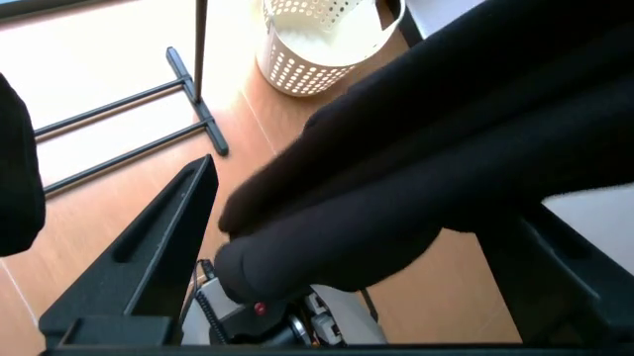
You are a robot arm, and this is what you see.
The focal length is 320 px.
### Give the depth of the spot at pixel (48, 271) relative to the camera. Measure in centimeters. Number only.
89.6

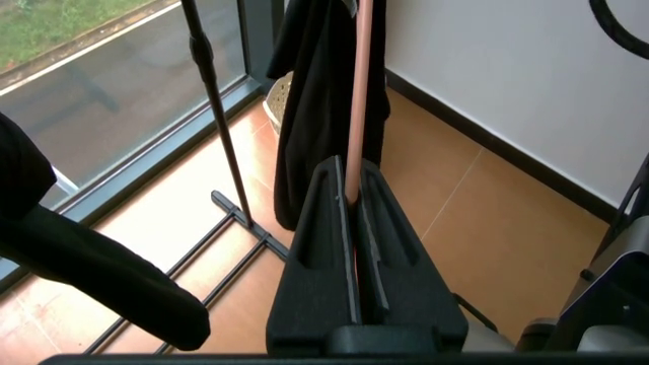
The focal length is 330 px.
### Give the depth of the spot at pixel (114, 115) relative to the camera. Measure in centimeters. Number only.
113.1

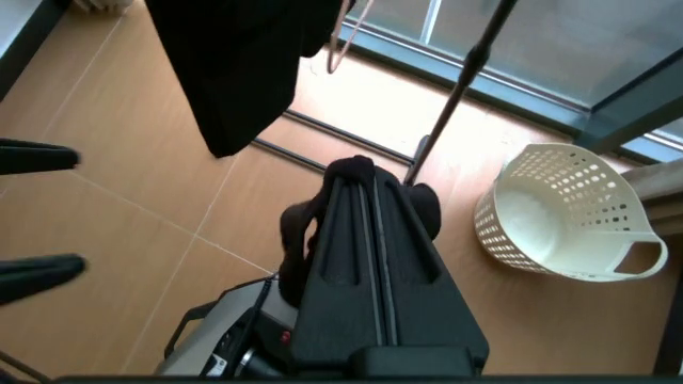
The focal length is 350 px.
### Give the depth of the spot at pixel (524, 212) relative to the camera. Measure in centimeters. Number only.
125.0

